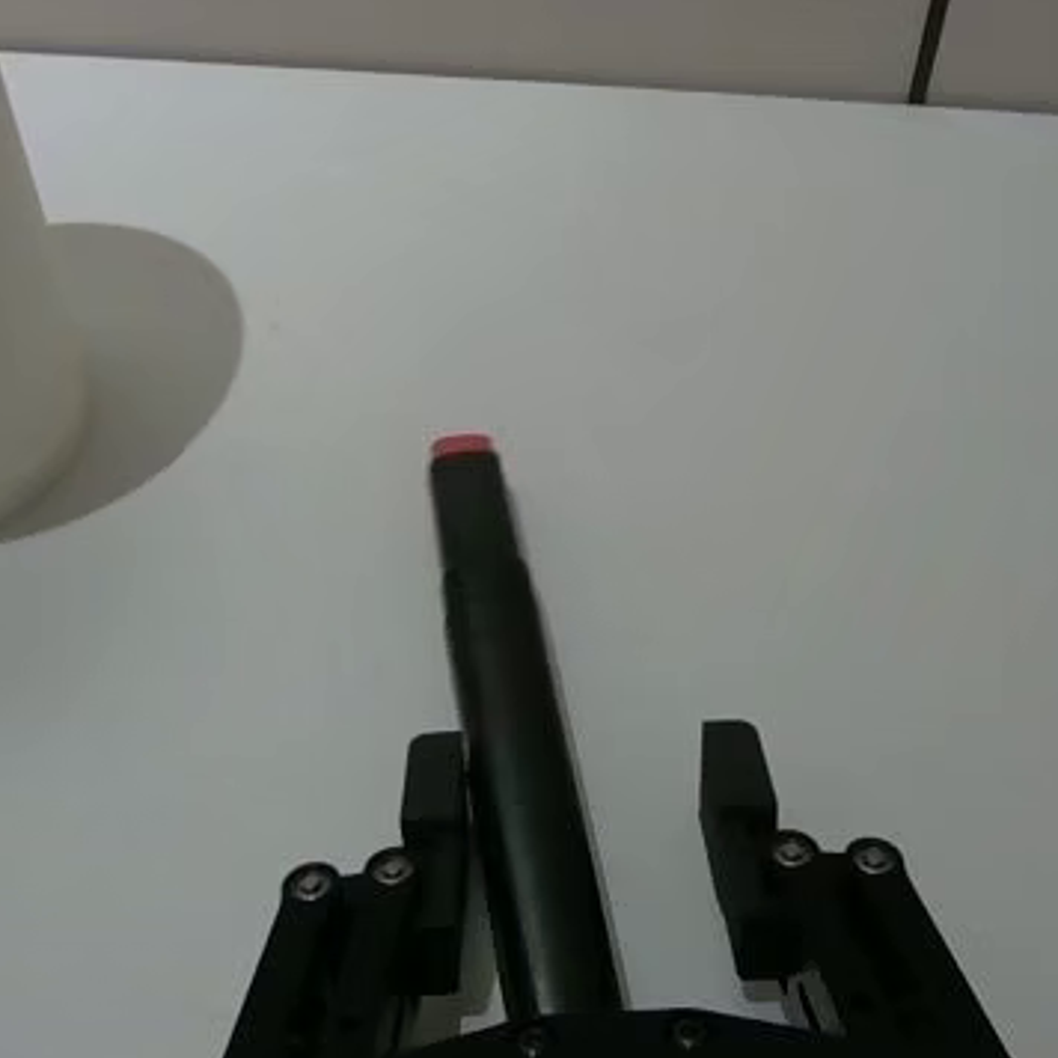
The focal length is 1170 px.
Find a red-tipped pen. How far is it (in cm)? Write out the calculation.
Pixel: (500, 631)
Endpoints: (466, 733), (563, 717)
Apparent span = sqrt((563 - 466)^2 + (733 - 717)^2) = 98 px
Actual span ≈ 1.4 cm
Distance = focal length * actual span / apparent span = 1170 * 1.4 / 98 = 16.7 cm
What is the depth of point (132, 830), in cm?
19.3
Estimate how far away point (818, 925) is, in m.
0.14
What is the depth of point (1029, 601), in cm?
21.5
